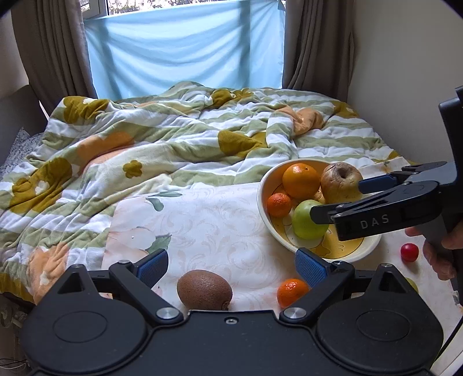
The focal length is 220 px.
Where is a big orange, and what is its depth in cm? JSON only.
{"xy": [301, 179], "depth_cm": 30.4}
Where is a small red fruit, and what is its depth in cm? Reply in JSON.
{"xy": [409, 251], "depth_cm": 24.2}
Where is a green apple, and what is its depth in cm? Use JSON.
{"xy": [304, 227], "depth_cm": 26.2}
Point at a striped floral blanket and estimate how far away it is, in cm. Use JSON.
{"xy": [102, 151], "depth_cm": 69.6}
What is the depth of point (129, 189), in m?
0.612
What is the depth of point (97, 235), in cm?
51.0
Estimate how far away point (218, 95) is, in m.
1.006
